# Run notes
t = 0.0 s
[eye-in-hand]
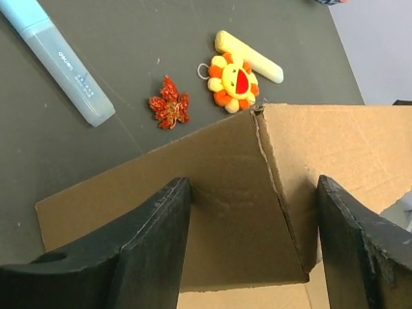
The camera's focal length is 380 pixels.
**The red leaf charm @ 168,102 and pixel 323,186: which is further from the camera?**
red leaf charm @ 168,102

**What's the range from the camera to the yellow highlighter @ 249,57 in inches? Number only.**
16.9

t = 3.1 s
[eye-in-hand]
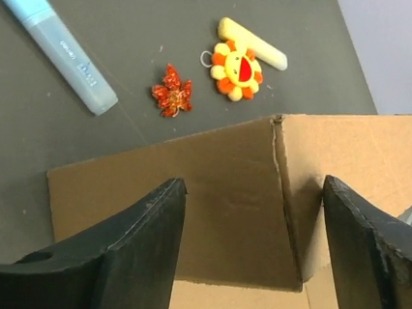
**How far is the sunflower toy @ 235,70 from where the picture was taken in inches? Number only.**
15.3

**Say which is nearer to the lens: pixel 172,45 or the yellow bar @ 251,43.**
pixel 172,45

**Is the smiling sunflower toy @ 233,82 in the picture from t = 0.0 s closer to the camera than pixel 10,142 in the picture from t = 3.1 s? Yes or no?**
No.

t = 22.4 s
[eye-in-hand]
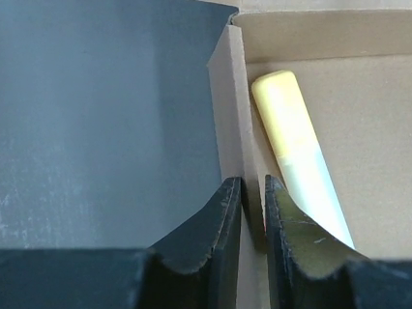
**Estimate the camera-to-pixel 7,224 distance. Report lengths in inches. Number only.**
7.4

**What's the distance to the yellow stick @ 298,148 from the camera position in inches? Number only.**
7.4

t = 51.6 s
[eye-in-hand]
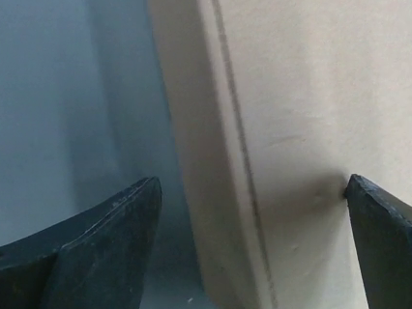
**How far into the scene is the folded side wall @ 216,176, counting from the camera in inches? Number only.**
5.6

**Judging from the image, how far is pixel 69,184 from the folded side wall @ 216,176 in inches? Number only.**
2.5

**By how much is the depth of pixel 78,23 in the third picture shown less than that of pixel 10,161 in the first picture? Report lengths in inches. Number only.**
2.1

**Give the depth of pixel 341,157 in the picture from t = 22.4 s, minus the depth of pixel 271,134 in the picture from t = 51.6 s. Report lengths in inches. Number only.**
2.9

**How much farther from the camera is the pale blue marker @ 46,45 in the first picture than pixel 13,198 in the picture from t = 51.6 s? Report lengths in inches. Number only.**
4.1

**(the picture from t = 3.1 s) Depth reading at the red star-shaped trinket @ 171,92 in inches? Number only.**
13.3

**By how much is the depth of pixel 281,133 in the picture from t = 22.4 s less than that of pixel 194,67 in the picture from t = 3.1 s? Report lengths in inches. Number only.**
7.3

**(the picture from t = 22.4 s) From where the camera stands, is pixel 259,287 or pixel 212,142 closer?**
pixel 259,287

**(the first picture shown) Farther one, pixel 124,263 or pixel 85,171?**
pixel 85,171

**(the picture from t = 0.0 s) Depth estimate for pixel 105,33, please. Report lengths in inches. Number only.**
12.5

